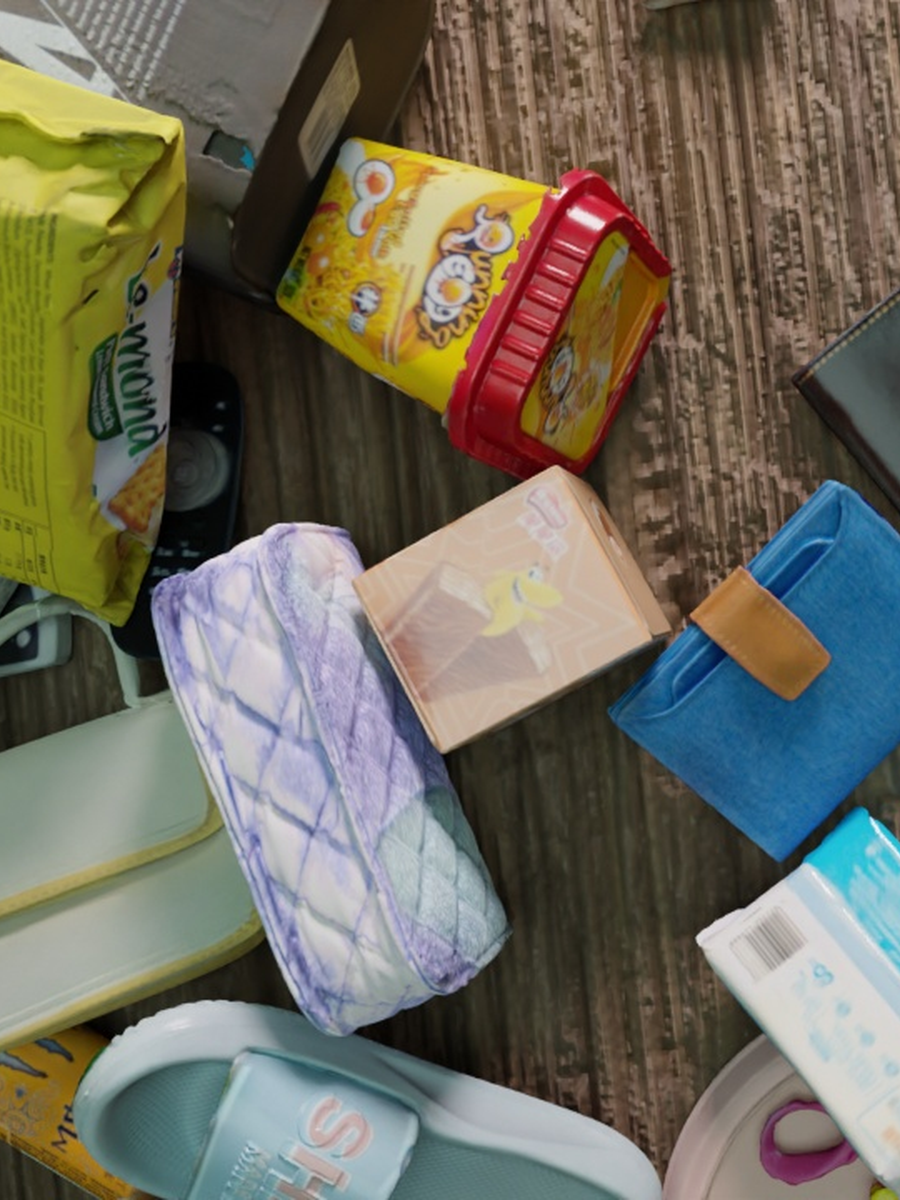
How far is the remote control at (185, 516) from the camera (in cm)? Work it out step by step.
Opposite edges: (223, 367), (153, 661)
True size across the line of sight: about 13.4 cm
Apparent size = sqrt((223 - 153)^2 + (661 - 367)^2) = 302 px
Focal length: about 1530 px
Depth = focal length * true size / apparent size = 1530 * 13.4 / 302 = 67.9 cm
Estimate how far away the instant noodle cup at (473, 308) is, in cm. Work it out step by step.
Opposite edges: (316, 206), (638, 368)
True size across the line of sight: about 14.6 cm
Apparent size = sqrt((638 - 316)^2 + (368 - 206)^2) = 360 px
Depth = focal length * true size / apparent size = 1530 * 14.6 / 360 = 62.0 cm
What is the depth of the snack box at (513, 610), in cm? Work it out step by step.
Opposite edges: (393, 669), (626, 543)
True size across the line of sight: about 10.7 cm
Apparent size = sqrt((626 - 393)^2 + (669 - 543)^2) = 265 px
Depth = focal length * true size / apparent size = 1530 * 10.7 / 265 = 61.8 cm
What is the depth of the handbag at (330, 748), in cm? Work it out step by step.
Opposite edges: (233, 548), (420, 1005)
True size across the line of sight: about 19.8 cm
Apparent size = sqrt((420 - 233)^2 + (1005 - 548)^2) = 494 px
Depth = focal length * true size / apparent size = 1530 * 19.8 / 494 = 61.3 cm
